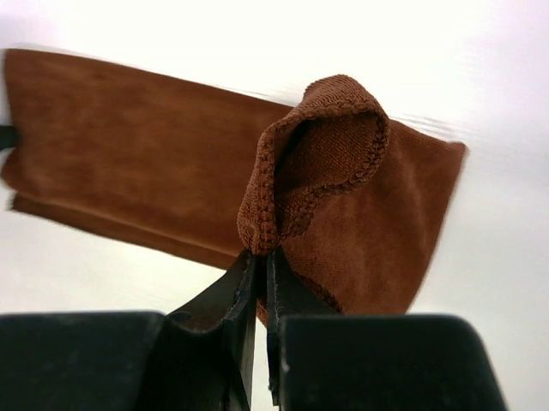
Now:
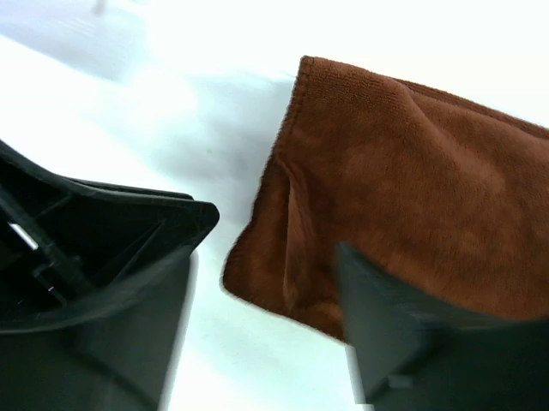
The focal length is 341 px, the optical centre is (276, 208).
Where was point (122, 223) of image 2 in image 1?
out of view
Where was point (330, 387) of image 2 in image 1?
[86, 275]
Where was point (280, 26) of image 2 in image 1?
out of view
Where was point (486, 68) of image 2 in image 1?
[86, 38]
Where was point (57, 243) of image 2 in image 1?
out of view
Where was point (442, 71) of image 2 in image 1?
[66, 44]
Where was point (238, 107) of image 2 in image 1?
out of view
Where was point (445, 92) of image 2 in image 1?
[70, 55]
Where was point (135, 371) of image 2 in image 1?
on the gripper
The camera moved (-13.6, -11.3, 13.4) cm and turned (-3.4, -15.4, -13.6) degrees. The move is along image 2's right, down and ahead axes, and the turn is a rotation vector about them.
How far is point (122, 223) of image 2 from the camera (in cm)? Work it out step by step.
In image 1: out of view, so can't triangulate
Estimated depth ≈ 14.0 cm
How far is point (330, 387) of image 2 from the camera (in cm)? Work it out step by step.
In image 1: (86, 275)
Lens distortion: small
With the camera's turn undone = (86, 275) rotated by (3.4, 15.4, 13.6) degrees = (186, 217)
Parallax in y = 217 - 387 = -170 px
Pixels from centre = 217 - 208 = 9 px
Depth = (focal length · move down - pixels from centre · move ahead) / parallax = (341 · (-11.3) - 9 · 13.4) / (-170) = (-3853.3 - 120.6) / (-170) = -3973.9 / (-170) = 23.4 cm
